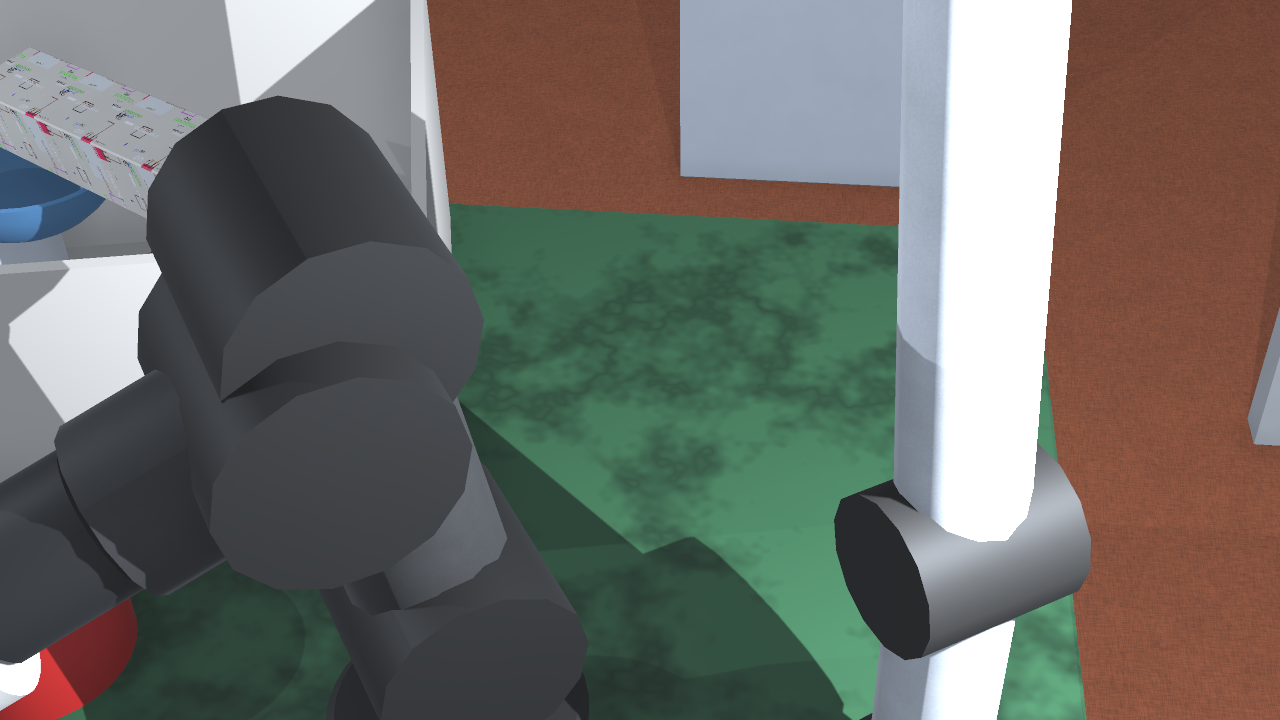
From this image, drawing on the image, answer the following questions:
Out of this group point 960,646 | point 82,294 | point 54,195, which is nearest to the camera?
point 960,646

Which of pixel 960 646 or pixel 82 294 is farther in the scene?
pixel 82 294

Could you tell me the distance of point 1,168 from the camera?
0.918 metres

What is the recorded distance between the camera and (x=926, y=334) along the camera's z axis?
522 mm

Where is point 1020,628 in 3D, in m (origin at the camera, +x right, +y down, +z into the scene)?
(0.176, 0.124, 0.783)

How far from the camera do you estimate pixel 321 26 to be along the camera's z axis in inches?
37.07

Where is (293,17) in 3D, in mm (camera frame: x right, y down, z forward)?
(-192, -190, 936)

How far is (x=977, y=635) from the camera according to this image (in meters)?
0.588

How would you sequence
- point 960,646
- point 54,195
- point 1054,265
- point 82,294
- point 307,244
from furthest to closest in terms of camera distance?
point 1054,265, point 54,195, point 82,294, point 960,646, point 307,244

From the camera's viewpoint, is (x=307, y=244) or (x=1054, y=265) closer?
(x=307, y=244)

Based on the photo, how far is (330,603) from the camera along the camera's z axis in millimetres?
664

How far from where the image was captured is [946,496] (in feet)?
1.809

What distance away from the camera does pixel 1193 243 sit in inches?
93.19

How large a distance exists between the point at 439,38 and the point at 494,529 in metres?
2.306

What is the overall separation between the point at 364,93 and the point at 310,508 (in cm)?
49.6

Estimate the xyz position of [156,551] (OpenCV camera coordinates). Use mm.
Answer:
(-151, 60, 527)

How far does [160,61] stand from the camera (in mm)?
945

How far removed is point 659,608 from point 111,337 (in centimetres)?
27.8

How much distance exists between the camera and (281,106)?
0.553 meters

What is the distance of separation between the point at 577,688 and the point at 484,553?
0.382 ft

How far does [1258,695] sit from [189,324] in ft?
4.954

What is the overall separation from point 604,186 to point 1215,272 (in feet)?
2.859
